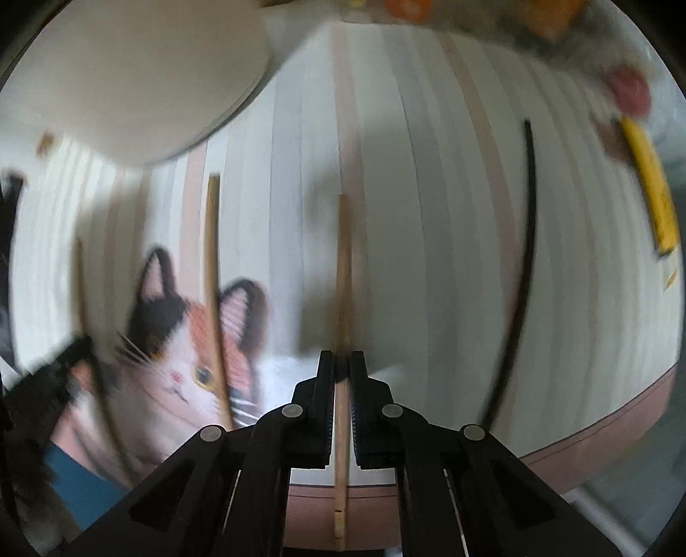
Q: Say how far pixel x=272, y=184 is from pixel x=217, y=210. (Unit: metres) No need to be exact. Just the number.
A: 0.03
Q: Less than 0.069 m between the lens and pixel x=484, y=282?
A: No.
Q: How far away does pixel x=217, y=210 sit from the point where this was shot? (Unit: metres) No need to be exact. Just the number.
A: 0.12
Q: Along the viewing direction, how far away is pixel x=285, y=347? (Unit: metres) No need to be exact. Just the number.
A: 0.12
Q: how far is it pixel x=233, y=98 to pixel x=170, y=273
(Unit: metres) No need to be exact. Just the number.
A: 0.11
Q: How distant is pixel x=285, y=347 from pixel x=484, y=282? (Unit: metres) No need to be exact. Just the number.
A: 0.10
Q: Estimate the distance between the camera and pixel x=170, y=273. (Unit: metres) No need to be exact. Just the number.
A: 0.12
Q: depth of pixel x=534, y=314
(Unit: metres) No need to be exact. Just the number.
A: 0.11
